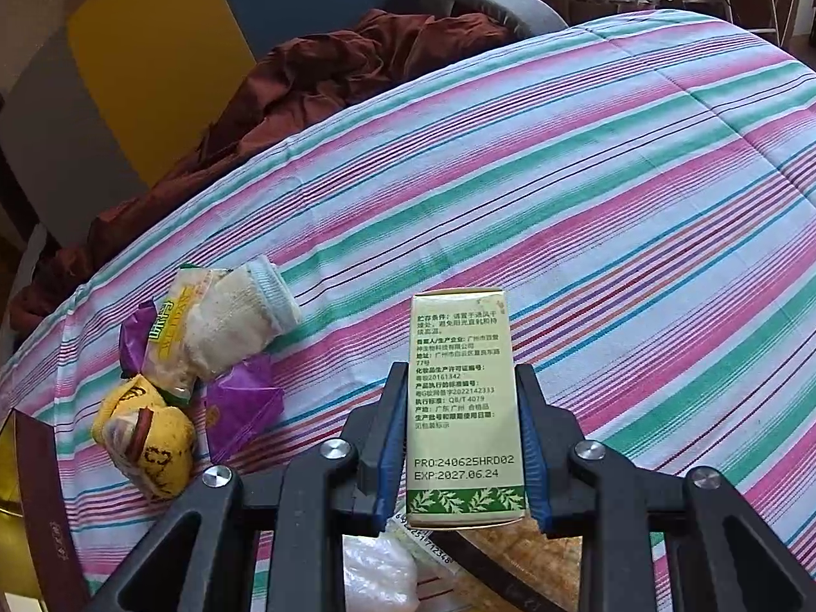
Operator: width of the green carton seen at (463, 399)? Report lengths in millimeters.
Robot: That'd be about 29 mm.
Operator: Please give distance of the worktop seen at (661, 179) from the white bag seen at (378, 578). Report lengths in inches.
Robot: Around 10.4 in, point to point.
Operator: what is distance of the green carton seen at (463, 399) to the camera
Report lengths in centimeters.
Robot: Estimated at 10.1 cm.
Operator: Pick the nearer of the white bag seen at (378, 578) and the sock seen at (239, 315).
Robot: The nearer one is the white bag.
